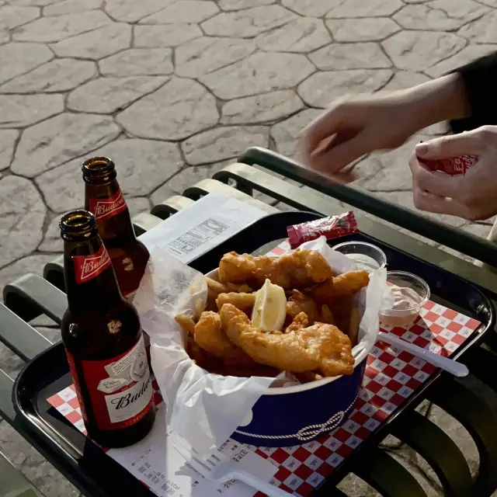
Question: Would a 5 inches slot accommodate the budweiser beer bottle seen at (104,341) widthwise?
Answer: Yes.

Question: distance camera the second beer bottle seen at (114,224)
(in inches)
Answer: 38.4 inches.

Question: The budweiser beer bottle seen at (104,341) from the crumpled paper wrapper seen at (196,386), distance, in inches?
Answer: 3.6 inches.

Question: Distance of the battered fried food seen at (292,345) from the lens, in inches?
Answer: 32.9 inches.

